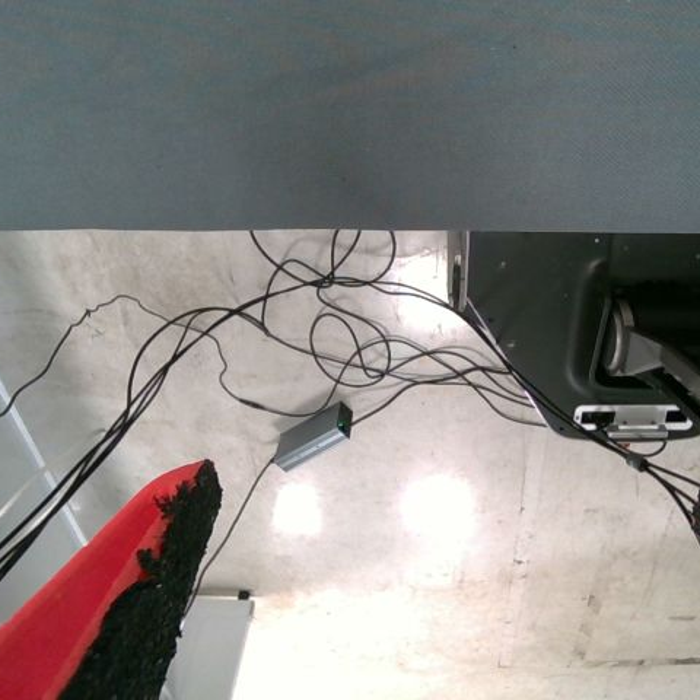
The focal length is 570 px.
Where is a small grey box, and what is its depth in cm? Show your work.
Position in the image: (327, 429)
Edge pixels: (275, 457), (351, 415)
Size in the image = √((351 − 275)² + (457 − 415)²) = 87 px
True size ≈ 21.8 cm
Distance = focal length × true size ÷ size in the image = 570 × 21.8 ÷ 87 = 142.8 cm
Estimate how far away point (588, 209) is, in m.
0.212
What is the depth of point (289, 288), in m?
1.235
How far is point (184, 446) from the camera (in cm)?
153.2
